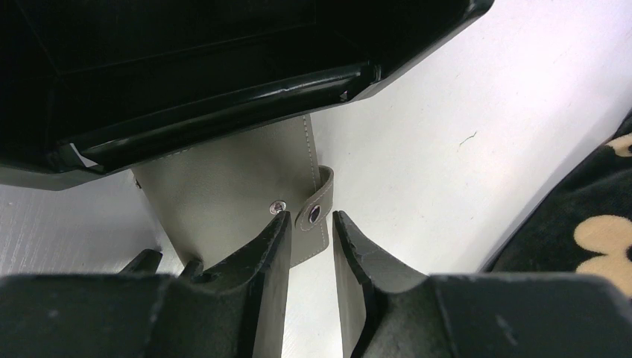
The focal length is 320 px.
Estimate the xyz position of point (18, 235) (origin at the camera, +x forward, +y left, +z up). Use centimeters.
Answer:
(12.9, 12.0, -2.2)

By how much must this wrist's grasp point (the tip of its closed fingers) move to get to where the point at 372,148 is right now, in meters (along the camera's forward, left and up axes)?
(0.048, -0.037, 0.036)

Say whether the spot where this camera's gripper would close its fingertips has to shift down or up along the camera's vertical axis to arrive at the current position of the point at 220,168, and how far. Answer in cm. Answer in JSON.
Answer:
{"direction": "up", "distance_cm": 2.2}

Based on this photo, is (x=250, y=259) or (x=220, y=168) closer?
(x=250, y=259)

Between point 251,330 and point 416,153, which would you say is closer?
point 251,330

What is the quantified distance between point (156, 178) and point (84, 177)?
3.5 centimetres

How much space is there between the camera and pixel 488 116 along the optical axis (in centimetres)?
23.6

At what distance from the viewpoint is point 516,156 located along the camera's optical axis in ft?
0.943

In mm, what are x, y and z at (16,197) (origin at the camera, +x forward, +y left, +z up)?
(122, 114, -7)

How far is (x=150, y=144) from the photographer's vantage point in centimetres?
9.5

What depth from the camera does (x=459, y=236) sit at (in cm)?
31.8

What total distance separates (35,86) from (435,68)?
183 mm

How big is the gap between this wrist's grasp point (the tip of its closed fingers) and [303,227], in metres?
0.020

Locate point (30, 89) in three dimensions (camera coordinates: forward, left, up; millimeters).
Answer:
(87, 77, 24)

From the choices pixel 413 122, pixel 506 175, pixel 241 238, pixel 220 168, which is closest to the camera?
pixel 220 168

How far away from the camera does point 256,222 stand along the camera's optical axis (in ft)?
0.509

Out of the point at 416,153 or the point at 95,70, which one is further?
the point at 416,153

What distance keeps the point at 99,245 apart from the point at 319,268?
0.141m

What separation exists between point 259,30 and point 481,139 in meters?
0.193

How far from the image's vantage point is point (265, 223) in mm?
158

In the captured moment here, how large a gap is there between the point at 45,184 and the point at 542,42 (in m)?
0.282

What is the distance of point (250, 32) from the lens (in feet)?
0.423

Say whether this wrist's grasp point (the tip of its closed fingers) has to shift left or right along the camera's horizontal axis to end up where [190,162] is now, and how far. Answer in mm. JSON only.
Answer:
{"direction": "left", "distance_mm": 47}

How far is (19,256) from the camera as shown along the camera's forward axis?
134mm

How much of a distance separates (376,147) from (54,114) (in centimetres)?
15.6

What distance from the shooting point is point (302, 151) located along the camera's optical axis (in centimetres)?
14.4

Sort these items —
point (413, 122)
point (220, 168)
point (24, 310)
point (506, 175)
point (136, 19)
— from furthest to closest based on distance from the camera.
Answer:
point (506, 175)
point (413, 122)
point (220, 168)
point (136, 19)
point (24, 310)
